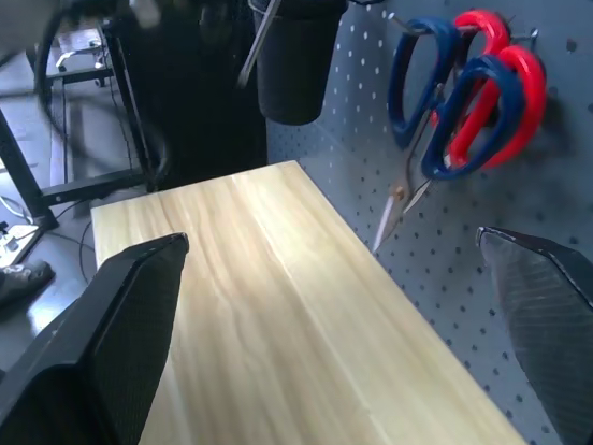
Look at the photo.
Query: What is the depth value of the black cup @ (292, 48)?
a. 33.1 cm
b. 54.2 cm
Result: a. 33.1 cm
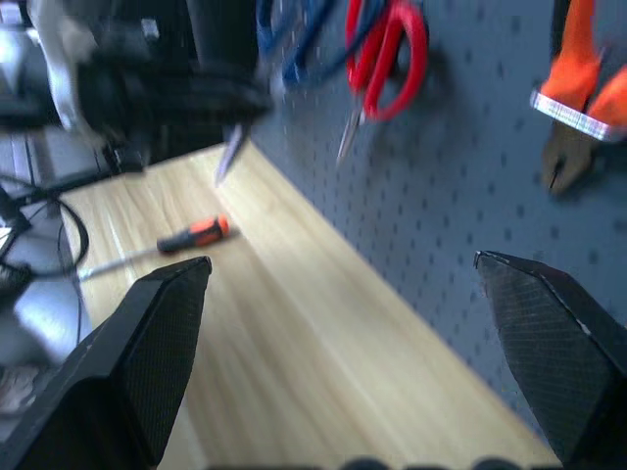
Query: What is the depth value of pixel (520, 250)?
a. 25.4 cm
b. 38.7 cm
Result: a. 25.4 cm
